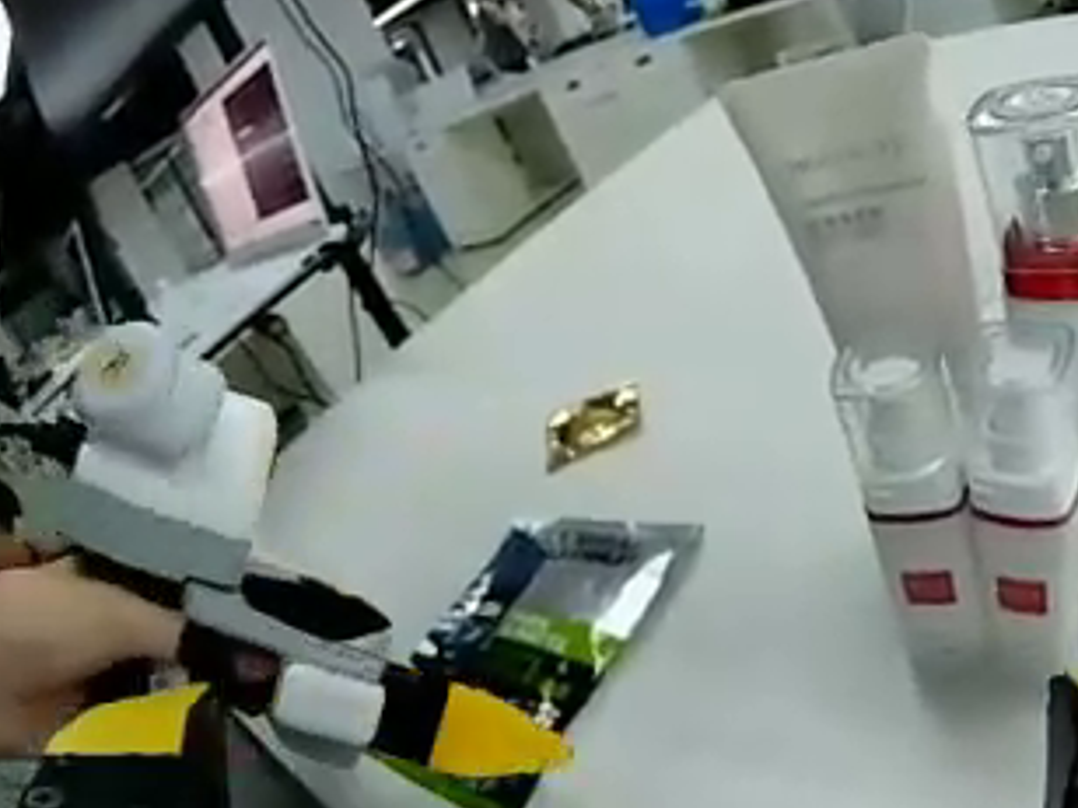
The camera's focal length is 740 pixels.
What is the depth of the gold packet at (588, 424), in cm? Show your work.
Actual size ≈ 6.2 cm
Edge pixels: (548, 443), (638, 403)
Size in the image = sqrt((638 - 548)^2 + (443 - 403)^2) = 98 px
Depth = focal length * actual size / size in the image = 740 * 6.2 / 98 = 46.8 cm
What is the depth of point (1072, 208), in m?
0.158
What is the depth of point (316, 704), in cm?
19.9
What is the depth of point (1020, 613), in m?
0.178
